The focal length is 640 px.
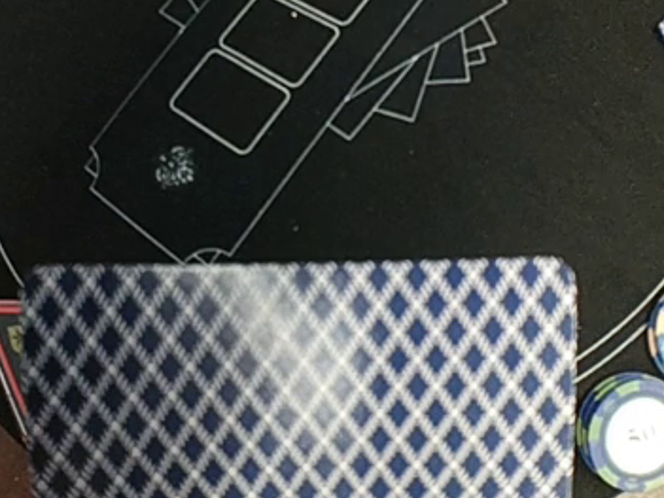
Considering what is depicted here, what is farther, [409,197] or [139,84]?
[139,84]

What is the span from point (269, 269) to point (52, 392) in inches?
1.05

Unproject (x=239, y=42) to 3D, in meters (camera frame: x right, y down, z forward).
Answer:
(-0.041, -0.091, 0.268)

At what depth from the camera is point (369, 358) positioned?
6.5 centimetres

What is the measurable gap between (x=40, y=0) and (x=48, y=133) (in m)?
0.083

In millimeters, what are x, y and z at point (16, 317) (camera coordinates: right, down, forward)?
(-137, 32, 254)

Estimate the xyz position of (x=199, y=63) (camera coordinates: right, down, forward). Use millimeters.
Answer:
(-59, -82, 269)

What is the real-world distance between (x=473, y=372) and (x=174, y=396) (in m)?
0.031

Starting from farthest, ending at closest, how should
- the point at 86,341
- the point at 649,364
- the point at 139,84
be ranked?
the point at 139,84 > the point at 649,364 > the point at 86,341

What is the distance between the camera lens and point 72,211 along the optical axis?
0.864 ft

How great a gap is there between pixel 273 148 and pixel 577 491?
176 millimetres

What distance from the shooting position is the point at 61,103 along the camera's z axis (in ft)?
0.911

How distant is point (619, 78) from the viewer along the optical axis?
236 mm

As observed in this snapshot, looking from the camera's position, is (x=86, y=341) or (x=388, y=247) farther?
(x=388, y=247)

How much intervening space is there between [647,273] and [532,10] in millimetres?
119

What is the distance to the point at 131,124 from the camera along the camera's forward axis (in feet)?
0.879

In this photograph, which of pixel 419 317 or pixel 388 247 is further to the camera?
pixel 388 247

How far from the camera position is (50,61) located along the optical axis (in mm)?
285

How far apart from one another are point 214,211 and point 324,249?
4.8 cm

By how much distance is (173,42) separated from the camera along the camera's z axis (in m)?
0.274

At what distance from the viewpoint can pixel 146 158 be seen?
26.3cm

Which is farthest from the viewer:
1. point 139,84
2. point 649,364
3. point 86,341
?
point 139,84

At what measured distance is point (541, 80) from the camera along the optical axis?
0.241 meters
